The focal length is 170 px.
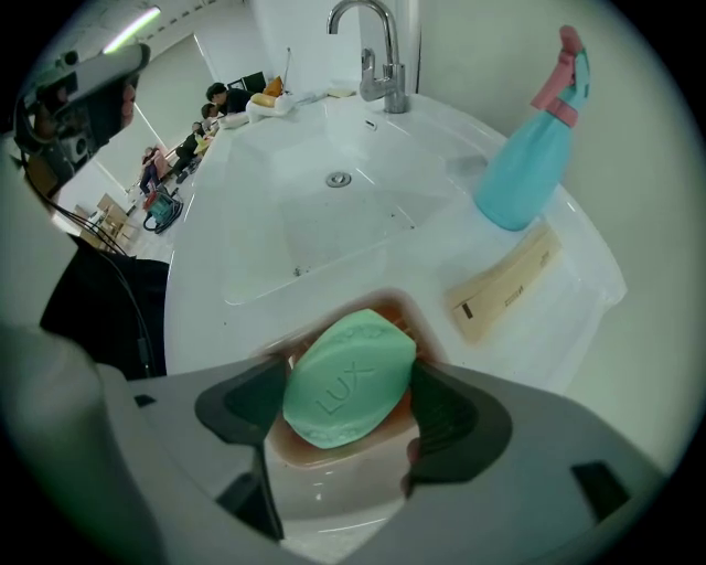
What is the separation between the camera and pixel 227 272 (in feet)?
0.582

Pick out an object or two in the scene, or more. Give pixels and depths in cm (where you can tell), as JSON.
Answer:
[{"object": "teal spray bottle", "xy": [527, 153]}, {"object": "long beige box", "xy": [504, 288], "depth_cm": 11.5}, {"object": "brownish soap dish", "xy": [380, 302], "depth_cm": 11.6}]

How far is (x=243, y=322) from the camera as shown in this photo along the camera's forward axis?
13.6 centimetres

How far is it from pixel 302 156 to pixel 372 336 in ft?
1.817

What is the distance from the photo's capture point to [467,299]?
117 mm

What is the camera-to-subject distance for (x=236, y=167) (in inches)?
12.23

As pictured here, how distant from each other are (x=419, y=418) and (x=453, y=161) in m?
0.297

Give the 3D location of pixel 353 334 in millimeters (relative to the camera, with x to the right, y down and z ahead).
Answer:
(0, 27, 80)

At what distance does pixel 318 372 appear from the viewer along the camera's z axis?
0.073 meters

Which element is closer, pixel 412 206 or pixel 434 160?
pixel 434 160

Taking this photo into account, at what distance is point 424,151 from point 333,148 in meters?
0.335

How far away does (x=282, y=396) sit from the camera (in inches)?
2.90

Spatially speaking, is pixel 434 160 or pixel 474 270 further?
pixel 434 160

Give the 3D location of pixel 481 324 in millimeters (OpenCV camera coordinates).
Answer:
(100, 35, 109)

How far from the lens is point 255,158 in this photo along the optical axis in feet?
1.345

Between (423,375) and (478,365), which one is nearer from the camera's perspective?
(423,375)

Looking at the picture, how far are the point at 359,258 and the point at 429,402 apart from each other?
123 millimetres

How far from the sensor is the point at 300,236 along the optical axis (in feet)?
1.016
